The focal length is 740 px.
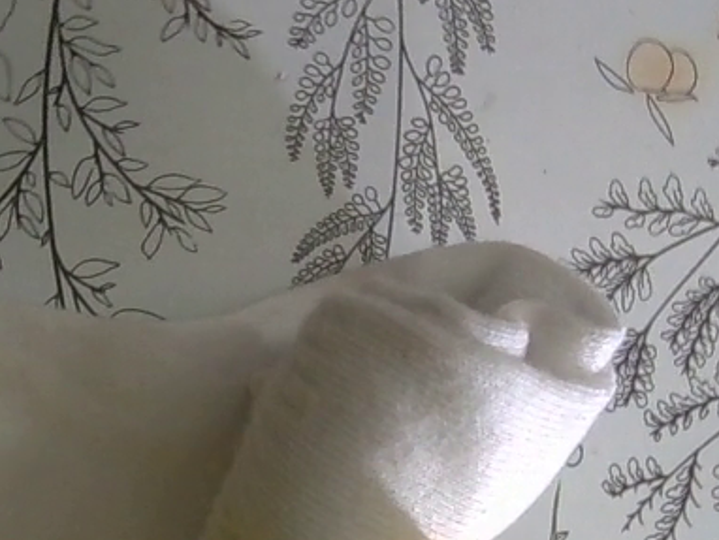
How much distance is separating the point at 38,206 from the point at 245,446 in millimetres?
53

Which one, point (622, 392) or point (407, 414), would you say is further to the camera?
point (622, 392)

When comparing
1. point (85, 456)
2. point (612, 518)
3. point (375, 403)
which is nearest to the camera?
point (375, 403)

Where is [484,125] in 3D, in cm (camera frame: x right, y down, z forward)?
(2.1, -2.4, 12.6)

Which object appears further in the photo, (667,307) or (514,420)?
(667,307)

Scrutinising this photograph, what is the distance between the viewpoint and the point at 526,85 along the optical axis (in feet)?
0.422

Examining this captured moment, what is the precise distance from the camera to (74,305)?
0.355 feet

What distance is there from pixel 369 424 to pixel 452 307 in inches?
0.63

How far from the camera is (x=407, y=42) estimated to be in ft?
0.410

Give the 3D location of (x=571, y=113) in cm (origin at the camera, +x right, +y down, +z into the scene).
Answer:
(3.6, -2.6, 13.0)

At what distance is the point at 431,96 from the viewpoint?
12.5 cm

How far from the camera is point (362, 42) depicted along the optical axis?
12.3cm

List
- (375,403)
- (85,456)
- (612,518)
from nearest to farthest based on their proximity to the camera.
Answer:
1. (375,403)
2. (85,456)
3. (612,518)

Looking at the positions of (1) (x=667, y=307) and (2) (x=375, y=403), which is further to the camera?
(1) (x=667, y=307)

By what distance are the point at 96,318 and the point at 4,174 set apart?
1.02 inches

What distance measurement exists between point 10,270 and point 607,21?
10.8 cm

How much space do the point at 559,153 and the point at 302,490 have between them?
0.258 ft

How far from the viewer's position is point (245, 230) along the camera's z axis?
11.5 centimetres

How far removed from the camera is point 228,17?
4.67 inches

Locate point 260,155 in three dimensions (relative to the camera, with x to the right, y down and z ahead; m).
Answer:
(-0.016, -0.018, 0.117)

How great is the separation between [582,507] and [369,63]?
0.268 ft

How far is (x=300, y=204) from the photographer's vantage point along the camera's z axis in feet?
0.386

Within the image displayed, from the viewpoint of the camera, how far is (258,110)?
0.118 meters
